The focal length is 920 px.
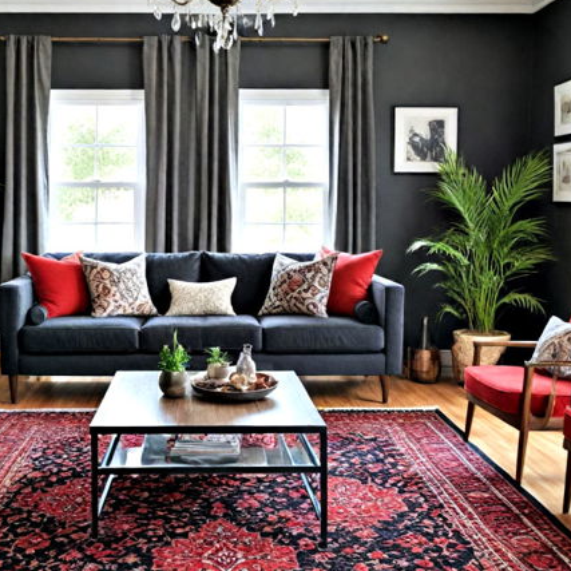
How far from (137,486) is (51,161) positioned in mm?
4045

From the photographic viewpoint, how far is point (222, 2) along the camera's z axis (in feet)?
13.0

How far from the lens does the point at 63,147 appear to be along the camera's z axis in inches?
287

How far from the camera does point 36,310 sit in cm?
578

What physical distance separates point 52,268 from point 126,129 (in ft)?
5.55

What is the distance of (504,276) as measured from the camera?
6.92m

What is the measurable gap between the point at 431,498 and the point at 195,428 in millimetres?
1138

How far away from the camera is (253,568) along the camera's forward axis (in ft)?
9.85

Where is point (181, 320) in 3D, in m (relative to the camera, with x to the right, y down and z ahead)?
(-0.67, 0.22, 5.91)

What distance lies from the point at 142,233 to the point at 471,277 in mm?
2563

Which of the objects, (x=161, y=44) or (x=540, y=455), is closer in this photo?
(x=540, y=455)

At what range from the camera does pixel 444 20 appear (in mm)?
7383

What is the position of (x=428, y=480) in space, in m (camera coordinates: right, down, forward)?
(0.64, 0.87, 4.11)

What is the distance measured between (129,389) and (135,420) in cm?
62

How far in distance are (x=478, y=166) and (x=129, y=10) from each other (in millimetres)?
2958

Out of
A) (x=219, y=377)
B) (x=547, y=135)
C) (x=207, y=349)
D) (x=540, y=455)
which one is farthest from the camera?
(x=547, y=135)

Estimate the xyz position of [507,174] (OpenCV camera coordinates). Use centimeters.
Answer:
(170, -85, 730)

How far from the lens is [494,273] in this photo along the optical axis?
6848mm

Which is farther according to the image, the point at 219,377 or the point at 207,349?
the point at 207,349

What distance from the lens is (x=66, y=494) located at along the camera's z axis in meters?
3.78

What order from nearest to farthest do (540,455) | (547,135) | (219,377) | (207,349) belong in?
(219,377)
(540,455)
(207,349)
(547,135)

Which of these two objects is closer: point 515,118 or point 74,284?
point 74,284

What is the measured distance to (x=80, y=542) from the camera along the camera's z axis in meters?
3.21
